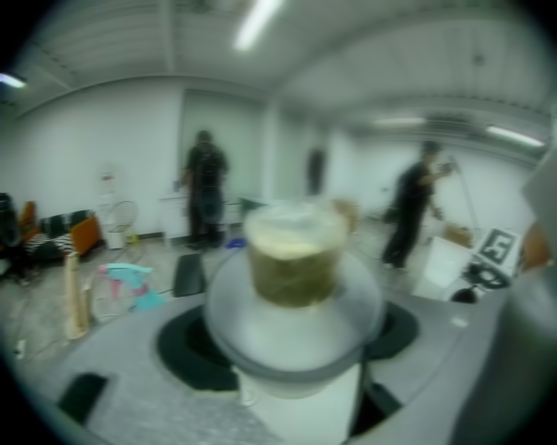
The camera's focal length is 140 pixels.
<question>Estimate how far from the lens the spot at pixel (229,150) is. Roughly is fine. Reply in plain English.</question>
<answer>About 2.4 metres.</answer>
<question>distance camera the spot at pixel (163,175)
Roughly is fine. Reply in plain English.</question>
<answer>1.9 metres or so.</answer>
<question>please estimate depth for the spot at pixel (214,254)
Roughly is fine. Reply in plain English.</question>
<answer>The camera is 1.8 metres from the spot at pixel (214,254).</answer>
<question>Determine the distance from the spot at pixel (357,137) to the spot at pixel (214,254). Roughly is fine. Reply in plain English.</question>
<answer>Estimated: 5.0 metres.</answer>
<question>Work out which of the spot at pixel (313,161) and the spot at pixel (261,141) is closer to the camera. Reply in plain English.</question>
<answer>The spot at pixel (261,141) sits closer.</answer>
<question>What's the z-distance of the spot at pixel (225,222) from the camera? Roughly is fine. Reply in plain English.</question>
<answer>Somewhere near 2.2 metres.</answer>
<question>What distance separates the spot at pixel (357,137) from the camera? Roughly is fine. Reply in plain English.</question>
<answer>About 3.7 metres from the camera.</answer>
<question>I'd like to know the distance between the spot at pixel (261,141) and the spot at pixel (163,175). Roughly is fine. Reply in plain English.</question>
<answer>I get 2.0 metres.</answer>
